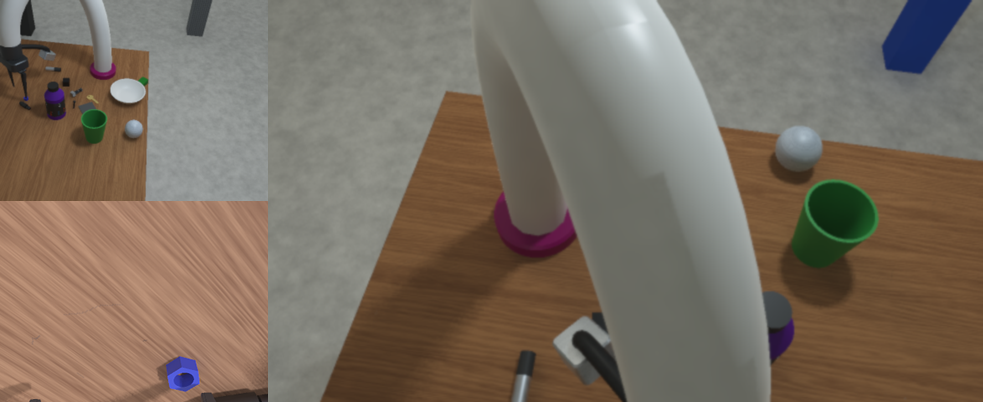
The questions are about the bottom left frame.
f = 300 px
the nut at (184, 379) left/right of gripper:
Right
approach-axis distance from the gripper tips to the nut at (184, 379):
11 mm
